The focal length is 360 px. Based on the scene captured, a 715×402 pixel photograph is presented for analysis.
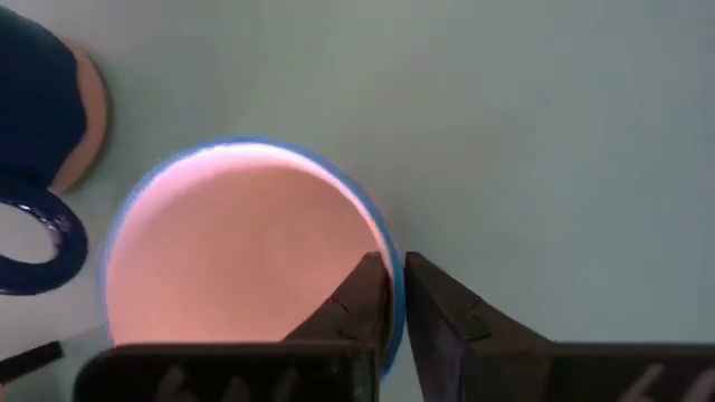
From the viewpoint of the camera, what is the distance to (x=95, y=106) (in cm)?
20.3

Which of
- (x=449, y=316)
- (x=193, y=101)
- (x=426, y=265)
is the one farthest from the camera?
(x=193, y=101)

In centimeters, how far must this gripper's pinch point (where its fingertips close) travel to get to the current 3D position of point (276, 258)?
5.5

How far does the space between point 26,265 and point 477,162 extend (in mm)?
220

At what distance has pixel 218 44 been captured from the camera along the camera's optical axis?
20.9 centimetres

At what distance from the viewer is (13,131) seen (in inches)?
6.50

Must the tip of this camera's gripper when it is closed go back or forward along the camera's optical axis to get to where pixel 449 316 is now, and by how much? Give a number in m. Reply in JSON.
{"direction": "back", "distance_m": 0.042}

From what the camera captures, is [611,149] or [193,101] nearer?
[611,149]

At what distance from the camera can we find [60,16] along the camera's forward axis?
0.741 feet

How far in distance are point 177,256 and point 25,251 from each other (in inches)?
7.21

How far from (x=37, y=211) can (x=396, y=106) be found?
19.5cm

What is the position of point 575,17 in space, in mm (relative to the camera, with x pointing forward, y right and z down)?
(181, 109, -95)

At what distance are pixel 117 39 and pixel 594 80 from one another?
272 millimetres

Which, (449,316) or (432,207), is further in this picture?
(432,207)

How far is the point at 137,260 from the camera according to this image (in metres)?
0.114

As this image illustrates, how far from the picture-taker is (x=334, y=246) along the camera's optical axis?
142mm

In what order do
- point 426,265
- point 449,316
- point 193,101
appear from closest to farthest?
point 449,316
point 426,265
point 193,101

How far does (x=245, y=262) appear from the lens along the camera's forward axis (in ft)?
0.454

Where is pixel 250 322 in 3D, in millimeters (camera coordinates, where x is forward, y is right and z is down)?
(135, -41, 44)

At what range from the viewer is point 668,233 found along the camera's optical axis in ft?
0.567

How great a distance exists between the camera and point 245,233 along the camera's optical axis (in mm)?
136

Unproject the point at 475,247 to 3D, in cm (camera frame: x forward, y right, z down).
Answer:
(18.6, 5.9, 2.2)

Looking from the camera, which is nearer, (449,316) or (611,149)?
(449,316)

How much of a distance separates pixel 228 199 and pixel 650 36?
0.690ft

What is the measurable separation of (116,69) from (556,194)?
0.263 metres

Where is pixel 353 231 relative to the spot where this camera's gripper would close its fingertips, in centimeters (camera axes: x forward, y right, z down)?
(2.8, -1.3, -0.9)

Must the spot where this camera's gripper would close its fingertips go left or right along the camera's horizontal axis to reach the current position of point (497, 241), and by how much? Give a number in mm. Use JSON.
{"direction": "right", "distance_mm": 60}
